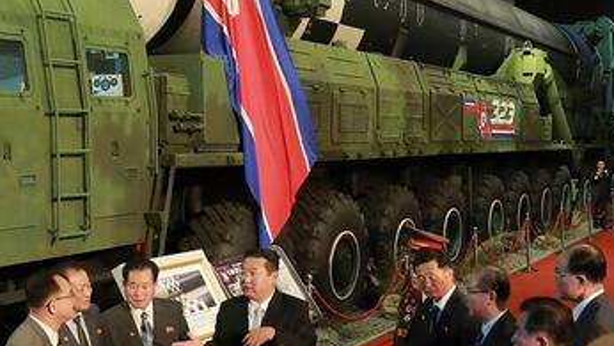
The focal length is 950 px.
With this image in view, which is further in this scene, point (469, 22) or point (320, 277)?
point (469, 22)

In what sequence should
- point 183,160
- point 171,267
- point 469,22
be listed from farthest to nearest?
1. point 469,22
2. point 183,160
3. point 171,267

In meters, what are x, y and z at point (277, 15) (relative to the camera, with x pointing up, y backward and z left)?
(1.30, -7.82, 0.24)

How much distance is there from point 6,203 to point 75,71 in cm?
91

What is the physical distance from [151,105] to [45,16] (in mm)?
922

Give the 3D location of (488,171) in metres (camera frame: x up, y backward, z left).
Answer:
(0.02, -12.33, -2.33)

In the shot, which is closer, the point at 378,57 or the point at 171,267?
the point at 171,267

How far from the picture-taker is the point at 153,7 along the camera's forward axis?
672cm

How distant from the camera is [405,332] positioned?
4889 mm

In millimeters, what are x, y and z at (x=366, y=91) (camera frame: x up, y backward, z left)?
(713, -8348, -517)

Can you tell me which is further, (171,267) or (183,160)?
(183,160)

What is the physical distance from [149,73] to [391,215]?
359cm

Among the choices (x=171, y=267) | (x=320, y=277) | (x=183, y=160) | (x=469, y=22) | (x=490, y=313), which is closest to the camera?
(x=490, y=313)

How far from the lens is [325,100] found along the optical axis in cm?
766

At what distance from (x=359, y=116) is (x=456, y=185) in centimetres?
275

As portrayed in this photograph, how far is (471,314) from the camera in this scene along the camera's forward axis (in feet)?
12.2

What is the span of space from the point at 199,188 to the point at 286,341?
2992mm

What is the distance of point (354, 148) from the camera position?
808 cm

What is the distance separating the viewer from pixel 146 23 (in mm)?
6801

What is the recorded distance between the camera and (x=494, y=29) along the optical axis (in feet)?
42.2

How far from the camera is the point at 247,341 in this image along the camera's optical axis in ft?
11.8

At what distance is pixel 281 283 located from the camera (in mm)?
5200

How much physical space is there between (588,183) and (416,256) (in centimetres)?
1208
